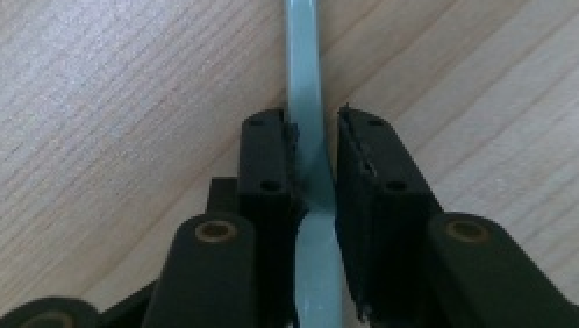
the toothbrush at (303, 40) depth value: 10.3cm
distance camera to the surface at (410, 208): 7.5cm
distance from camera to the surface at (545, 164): 11.7cm
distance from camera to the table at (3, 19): 10.1cm
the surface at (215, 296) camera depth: 6.0cm
